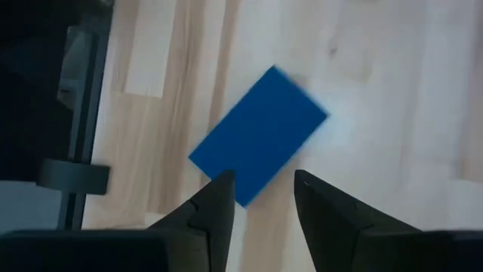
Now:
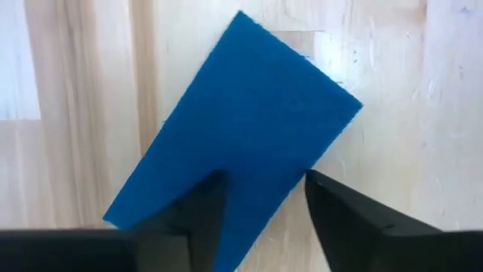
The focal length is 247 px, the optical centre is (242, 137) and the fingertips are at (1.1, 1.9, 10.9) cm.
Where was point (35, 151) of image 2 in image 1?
[154, 113]
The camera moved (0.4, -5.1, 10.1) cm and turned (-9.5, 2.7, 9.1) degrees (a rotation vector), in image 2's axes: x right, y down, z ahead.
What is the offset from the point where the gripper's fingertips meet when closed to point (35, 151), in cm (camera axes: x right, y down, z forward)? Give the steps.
Match in image 1: (154, 113)
Lens distortion: small
With the camera's turn undone = (154, 113) rotated by (9.5, -2.7, -9.1) degrees = (132, 86)
Shift in x = 132 − 35 = 97 px
Pixels from centre = 132 − 242 = -110 px
Depth = (focal length × move right − pixels from centre × move ahead) ÷ shift = (247 × 0.4 − (-110) × 10.1) ÷ 97 = (98.8 − (-1111)) ÷ 97 = 1209.8 ÷ 97 = 12.5 cm
Right of the camera = (x − centre x) × depth ÷ focal length = (35 − 242) × 12.5 ÷ 247 = -10.5 cm
Down from the camera = (y − centre y) × depth ÷ focal length = (151 − 137) × 12.5 ÷ 247 = 0.7 cm
From the fingertips = (right, down, depth) − fingertips = (-10.5, 0.7, 12.5) − (1.1, 1.9, 10.9) = (-11.6, -1.2, 1.6) cm
Between the fingers? no
